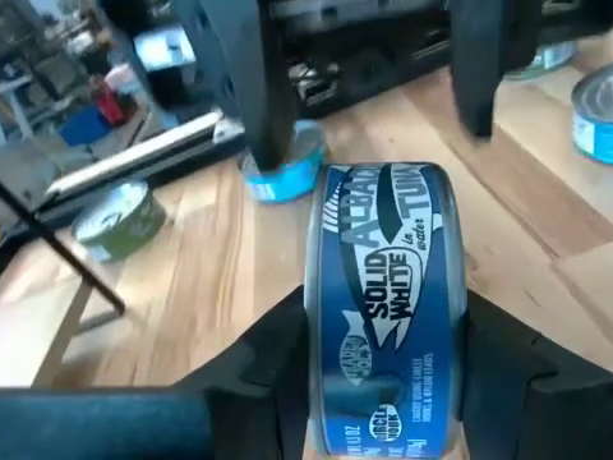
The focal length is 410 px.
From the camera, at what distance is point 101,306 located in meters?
0.36

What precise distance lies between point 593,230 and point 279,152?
204mm

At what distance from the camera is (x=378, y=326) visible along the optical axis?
0.09m

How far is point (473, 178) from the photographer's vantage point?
29.3 centimetres

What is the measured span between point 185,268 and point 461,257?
0.984 ft

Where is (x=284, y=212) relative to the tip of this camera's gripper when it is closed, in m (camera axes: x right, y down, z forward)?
(-0.037, -0.035, 0.252)

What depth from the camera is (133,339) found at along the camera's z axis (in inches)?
12.29

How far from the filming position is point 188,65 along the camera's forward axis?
173 millimetres

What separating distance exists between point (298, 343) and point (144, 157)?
537 millimetres

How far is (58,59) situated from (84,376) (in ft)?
15.03

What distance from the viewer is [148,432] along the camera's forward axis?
37 millimetres

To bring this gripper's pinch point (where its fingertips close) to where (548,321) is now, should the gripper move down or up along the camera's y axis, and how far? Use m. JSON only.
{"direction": "down", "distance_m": 0.024}

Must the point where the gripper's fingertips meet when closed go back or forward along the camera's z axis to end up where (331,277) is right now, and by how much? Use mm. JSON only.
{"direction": "back", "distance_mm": 20}

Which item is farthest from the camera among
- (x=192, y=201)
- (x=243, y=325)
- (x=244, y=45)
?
(x=192, y=201)

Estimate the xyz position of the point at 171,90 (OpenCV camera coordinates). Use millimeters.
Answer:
(-56, -59, 178)

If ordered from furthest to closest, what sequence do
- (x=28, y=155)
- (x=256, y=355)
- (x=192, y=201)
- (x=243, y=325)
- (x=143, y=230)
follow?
(x=28, y=155), (x=192, y=201), (x=143, y=230), (x=243, y=325), (x=256, y=355)

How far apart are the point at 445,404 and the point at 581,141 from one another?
0.25 meters

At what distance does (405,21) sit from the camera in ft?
0.49

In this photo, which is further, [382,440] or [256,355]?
[382,440]

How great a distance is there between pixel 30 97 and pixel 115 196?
424.3cm

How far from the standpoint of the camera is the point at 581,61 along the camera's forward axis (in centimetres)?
34.9

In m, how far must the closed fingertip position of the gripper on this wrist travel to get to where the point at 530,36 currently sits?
0.10

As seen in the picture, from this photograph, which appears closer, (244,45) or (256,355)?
(256,355)

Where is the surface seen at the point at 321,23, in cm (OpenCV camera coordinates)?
(0.6, -7.3, 14.8)

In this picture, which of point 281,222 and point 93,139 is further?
point 93,139

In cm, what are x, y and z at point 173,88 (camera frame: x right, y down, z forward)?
(-5.5, -5.9, 17.8)

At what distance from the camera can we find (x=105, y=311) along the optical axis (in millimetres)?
350
